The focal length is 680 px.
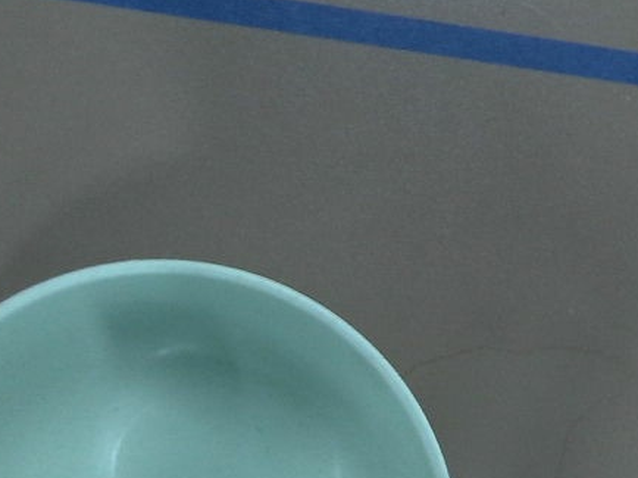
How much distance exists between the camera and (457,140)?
20.7cm

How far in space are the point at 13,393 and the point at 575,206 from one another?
0.166m

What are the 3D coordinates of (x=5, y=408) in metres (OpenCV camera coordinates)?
(-0.078, 0.042, 0.172)

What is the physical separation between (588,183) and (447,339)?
0.065 m

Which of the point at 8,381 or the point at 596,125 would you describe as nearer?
the point at 8,381

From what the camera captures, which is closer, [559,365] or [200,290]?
[200,290]

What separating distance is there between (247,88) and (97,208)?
0.058 metres

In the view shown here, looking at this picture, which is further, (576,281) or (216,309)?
(576,281)

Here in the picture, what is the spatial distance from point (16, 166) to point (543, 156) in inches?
6.29

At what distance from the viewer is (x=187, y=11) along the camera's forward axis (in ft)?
0.681

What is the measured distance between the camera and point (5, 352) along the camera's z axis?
16.6 cm

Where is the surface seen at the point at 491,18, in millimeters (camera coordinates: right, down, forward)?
(53, -67, 206)

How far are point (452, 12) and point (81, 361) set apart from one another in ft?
0.479

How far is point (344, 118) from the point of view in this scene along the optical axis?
20.7cm

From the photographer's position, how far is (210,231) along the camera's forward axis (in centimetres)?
20.9

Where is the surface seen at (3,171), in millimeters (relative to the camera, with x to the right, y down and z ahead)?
(-95, -20, 209)

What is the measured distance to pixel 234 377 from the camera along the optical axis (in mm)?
192

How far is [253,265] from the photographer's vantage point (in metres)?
0.209

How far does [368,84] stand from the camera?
207 mm

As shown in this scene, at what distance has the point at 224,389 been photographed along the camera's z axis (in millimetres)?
193

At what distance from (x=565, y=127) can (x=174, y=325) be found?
130 millimetres
